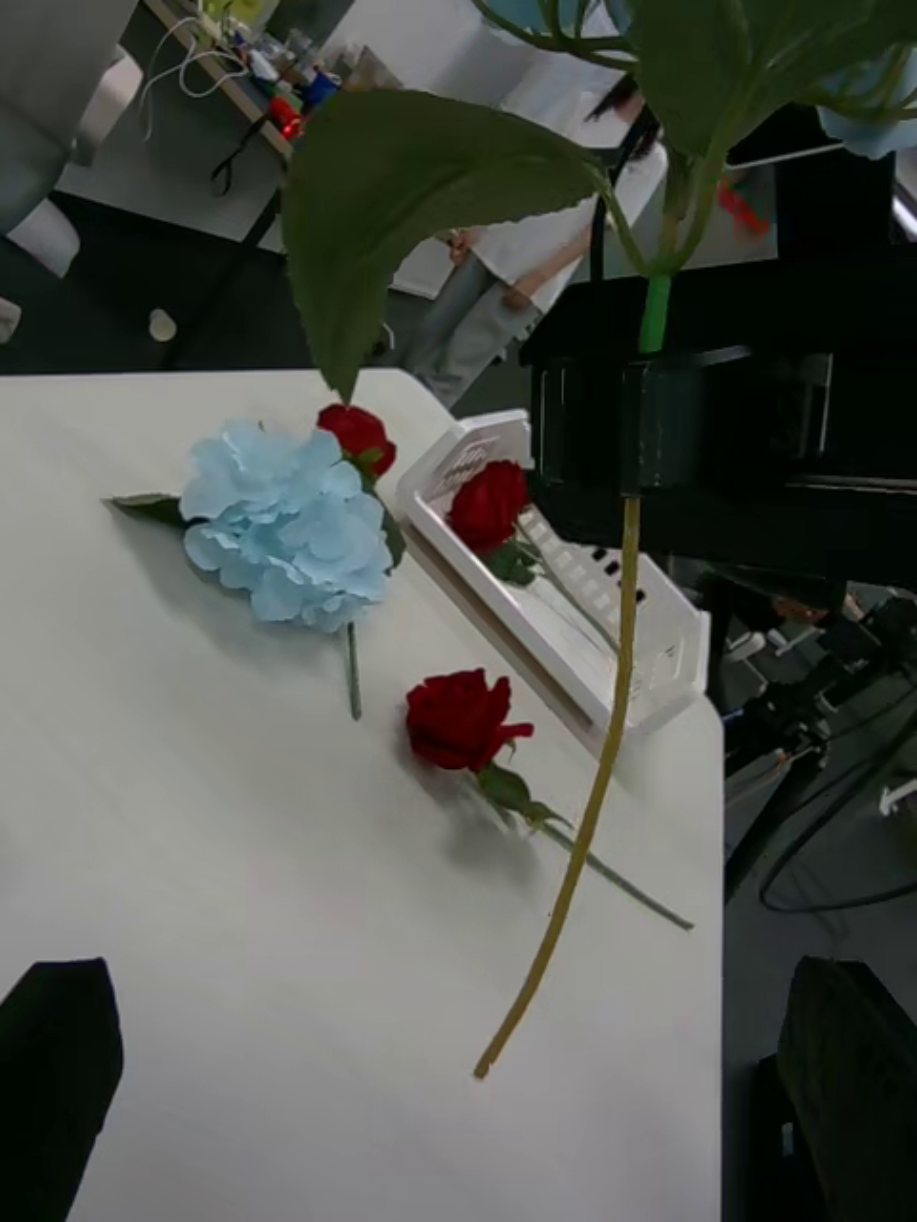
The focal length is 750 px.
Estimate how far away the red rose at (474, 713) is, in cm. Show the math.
Real span ≈ 8.0 cm
Edges: (413, 746), (508, 696)
Span in pixels = √((508 − 413)² + (746 − 696)²) = 107 px
Distance = focal length × real span / span in pixels = 750 × 8.0 / 107 = 56.1 cm
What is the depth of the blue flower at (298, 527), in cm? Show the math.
Real span ≈ 13.5 cm
Edges: (184, 515), (384, 537)
Span in pixels = √((384 − 184)² + (537 − 515)²) = 201 px
Distance = focal length × real span / span in pixels = 750 × 13.5 / 201 = 50.4 cm
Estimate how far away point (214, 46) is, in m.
1.813
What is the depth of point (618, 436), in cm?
15.0
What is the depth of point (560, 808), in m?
0.647
